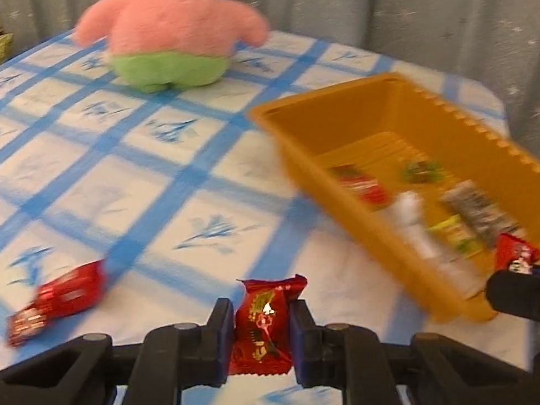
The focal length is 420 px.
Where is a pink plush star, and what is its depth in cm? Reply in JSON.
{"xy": [170, 17], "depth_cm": 43.9}
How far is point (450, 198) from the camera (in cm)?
36.6
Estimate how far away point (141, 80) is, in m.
0.49
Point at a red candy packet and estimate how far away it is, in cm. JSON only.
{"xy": [264, 330], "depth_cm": 14.2}
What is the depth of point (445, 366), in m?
0.08
